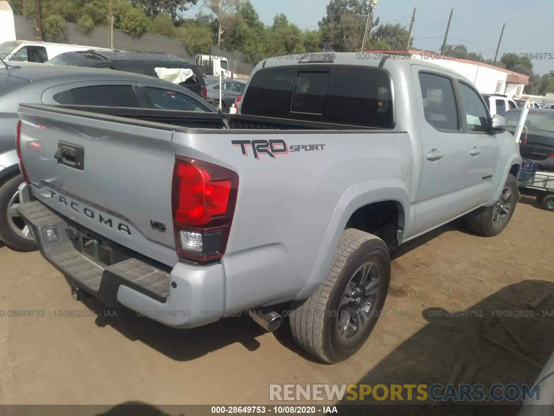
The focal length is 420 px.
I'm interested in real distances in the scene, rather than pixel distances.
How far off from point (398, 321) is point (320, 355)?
42.2 inches

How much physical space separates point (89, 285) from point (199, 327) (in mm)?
1009

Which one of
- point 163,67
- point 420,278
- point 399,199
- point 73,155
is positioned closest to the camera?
point 73,155

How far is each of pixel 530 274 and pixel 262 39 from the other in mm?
44984

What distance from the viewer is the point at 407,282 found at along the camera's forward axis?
415 centimetres

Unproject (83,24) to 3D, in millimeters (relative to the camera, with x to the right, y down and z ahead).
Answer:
(-14727, -13980, 31750)

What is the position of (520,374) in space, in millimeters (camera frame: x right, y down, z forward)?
(1723, 1176, 2953)

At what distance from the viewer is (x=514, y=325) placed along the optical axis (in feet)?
11.7

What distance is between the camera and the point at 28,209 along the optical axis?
288 centimetres

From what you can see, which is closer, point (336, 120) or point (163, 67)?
point (336, 120)

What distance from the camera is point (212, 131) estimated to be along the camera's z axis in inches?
71.6

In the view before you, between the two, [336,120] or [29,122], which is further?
[336,120]

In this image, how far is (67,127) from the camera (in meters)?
2.38

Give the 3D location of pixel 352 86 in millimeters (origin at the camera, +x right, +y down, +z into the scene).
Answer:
(607, -978, 3371)

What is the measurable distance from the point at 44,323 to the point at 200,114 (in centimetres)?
217

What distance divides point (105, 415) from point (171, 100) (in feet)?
11.6

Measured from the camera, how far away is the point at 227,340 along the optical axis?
3020 millimetres

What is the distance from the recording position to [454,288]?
13.5ft

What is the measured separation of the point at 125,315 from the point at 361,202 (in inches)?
78.0

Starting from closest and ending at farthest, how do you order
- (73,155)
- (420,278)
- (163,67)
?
(73,155), (420,278), (163,67)

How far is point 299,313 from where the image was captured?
2584mm

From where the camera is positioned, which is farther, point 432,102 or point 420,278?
point 420,278

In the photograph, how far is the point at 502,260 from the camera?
16.2 ft
